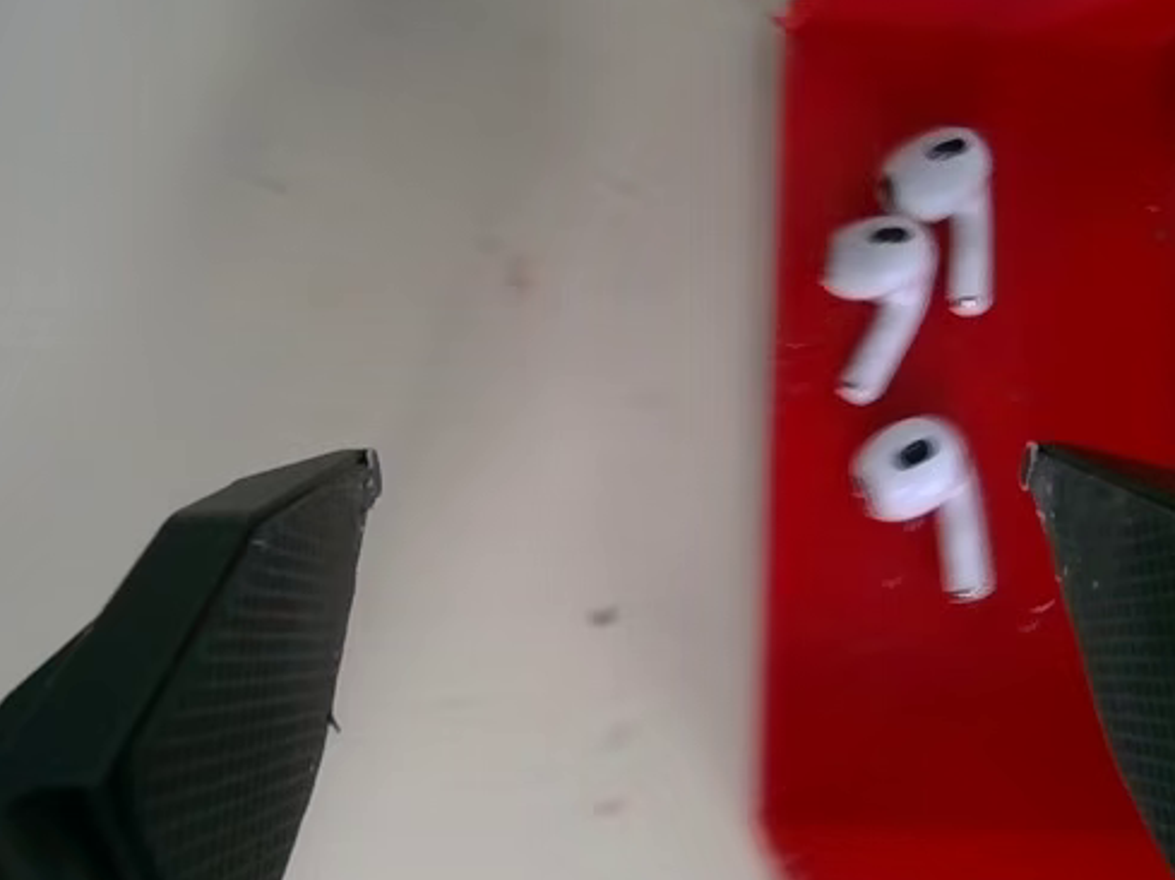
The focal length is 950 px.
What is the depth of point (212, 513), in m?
0.079
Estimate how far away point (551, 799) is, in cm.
18.7
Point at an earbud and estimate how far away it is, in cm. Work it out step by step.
Location: (914, 472)
Endpoints: (894, 427), (974, 599)
Size in pixels = √((974 − 894)² + (599 − 427)²) = 190 px
True size ≈ 3.8 cm
Depth = focal length × true size / size in pixels = 950 × 3.8 / 190 = 19.0 cm
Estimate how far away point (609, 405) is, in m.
0.205
